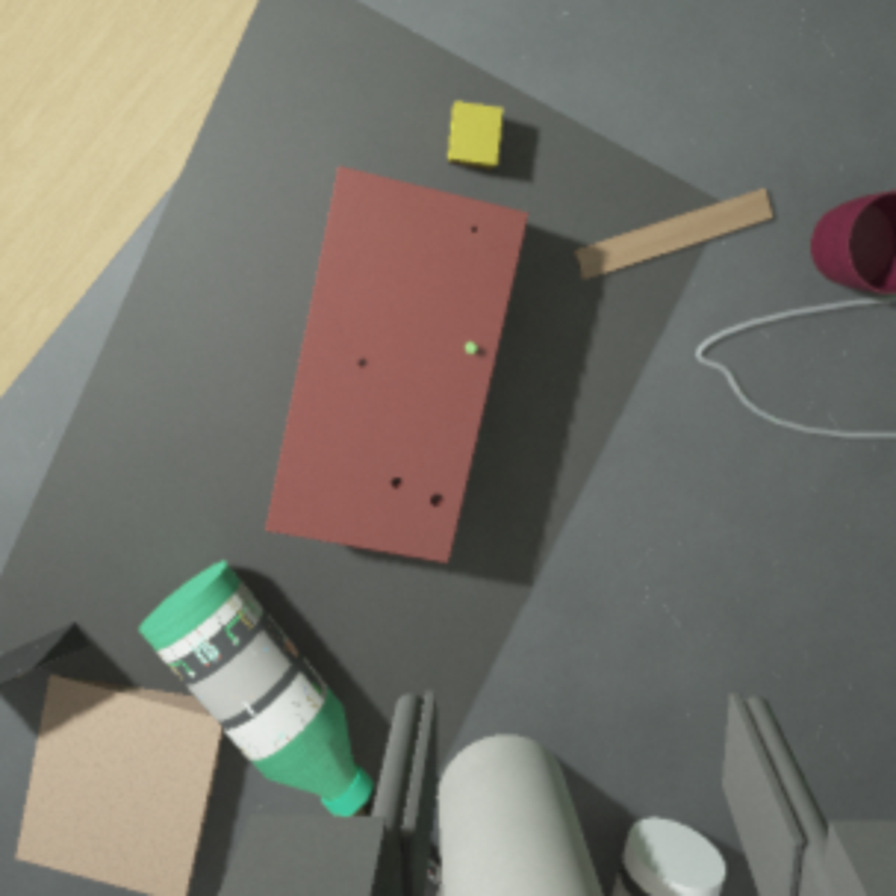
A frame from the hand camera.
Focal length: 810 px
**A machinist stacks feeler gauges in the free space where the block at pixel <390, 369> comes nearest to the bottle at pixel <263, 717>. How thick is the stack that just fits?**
4.2 centimetres

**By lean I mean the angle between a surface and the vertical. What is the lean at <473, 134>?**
90°

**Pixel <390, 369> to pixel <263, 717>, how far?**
21.7 centimetres

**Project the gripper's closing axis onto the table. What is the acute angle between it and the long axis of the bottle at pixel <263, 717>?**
56°

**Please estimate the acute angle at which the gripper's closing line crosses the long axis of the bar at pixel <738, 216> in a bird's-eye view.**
18°

